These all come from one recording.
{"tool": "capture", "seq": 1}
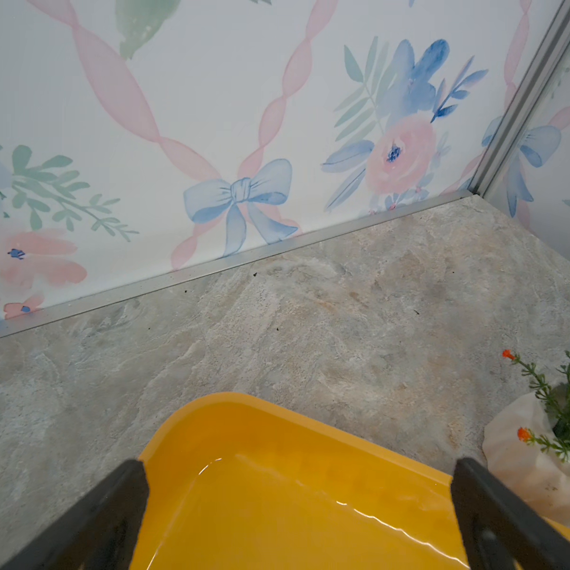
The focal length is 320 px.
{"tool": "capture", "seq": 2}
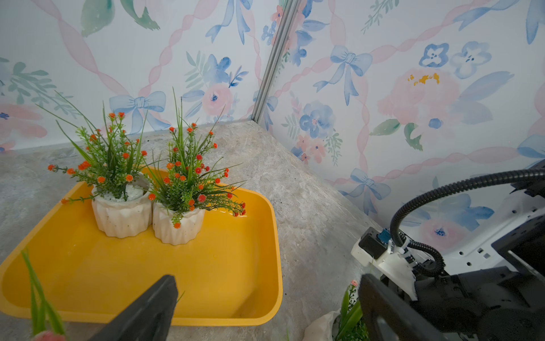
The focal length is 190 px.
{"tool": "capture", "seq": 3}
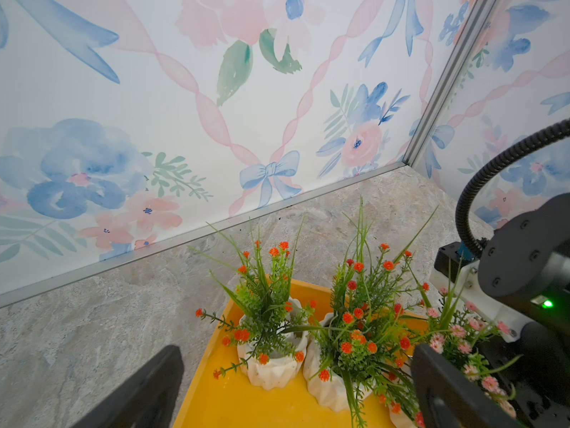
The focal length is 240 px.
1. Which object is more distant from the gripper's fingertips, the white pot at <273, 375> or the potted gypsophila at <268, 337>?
white pot
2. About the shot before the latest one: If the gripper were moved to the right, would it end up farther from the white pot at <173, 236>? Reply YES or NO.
YES
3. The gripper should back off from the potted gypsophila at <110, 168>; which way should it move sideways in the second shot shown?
right
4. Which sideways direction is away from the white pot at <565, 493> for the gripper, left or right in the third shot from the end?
left
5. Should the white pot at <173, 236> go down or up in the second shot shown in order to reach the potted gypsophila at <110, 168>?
up
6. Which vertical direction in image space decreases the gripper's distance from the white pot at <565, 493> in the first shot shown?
down
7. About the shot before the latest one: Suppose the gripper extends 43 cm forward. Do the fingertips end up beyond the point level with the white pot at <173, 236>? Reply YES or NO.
YES
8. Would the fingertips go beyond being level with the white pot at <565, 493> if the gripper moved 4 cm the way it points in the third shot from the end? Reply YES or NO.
NO
